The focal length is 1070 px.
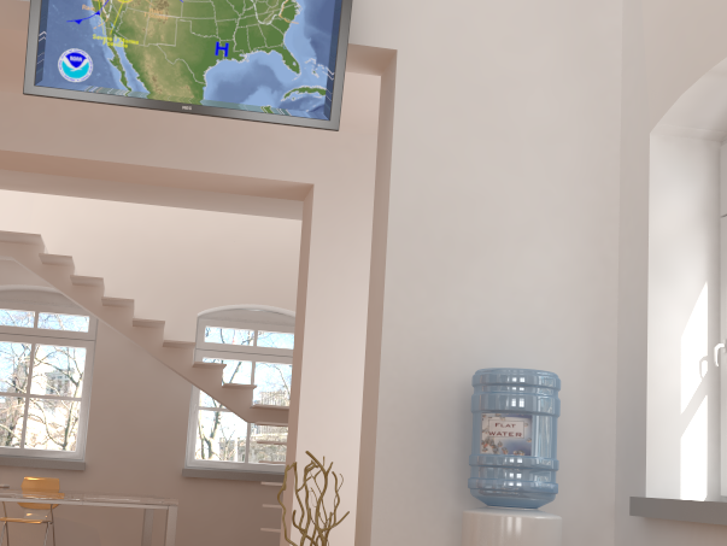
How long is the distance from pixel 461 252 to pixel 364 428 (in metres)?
0.93

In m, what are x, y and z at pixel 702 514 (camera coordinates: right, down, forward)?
(1.26, 0.89, 3.99)

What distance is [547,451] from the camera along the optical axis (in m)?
4.42

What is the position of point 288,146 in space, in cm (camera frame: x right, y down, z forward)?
(-52, -88, 741)

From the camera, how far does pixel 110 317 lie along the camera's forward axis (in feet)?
33.4

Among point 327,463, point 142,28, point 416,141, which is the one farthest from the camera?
point 327,463

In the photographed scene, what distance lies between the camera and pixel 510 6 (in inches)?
205

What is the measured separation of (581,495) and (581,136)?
169 centimetres

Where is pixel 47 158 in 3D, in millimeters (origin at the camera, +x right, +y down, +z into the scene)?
(-2123, -770, 7139)

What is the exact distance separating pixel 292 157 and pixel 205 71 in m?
2.69

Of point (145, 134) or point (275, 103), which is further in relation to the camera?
point (145, 134)

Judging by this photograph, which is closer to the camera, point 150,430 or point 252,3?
point 252,3

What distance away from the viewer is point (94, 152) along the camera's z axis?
713 centimetres

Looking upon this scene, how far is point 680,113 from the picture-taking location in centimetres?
476

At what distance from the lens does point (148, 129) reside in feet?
23.7

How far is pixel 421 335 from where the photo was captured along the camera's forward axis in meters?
4.82

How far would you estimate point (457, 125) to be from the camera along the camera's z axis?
5036 mm

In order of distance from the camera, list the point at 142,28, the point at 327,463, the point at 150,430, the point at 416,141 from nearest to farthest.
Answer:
the point at 142,28 < the point at 416,141 < the point at 327,463 < the point at 150,430

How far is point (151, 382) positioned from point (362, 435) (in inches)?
244

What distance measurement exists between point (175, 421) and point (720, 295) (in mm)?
7059

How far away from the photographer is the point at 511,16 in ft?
17.0

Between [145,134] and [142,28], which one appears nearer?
[142,28]

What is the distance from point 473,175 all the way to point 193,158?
282 cm
